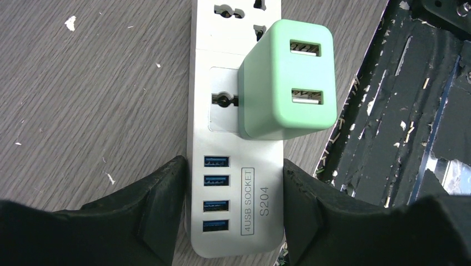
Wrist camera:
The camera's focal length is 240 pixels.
Prompt: If y coordinates were measured upward from the bottom edge of the photo, which of the white power strip located at <237, 228> or the green plug located at <286, 70> would have the larger y?
Response: The green plug.

Prompt: If the photo were read like a map with north at the top, which of the white power strip located at <237, 228> or the green plug located at <286, 70> would be further north?
Response: The green plug.

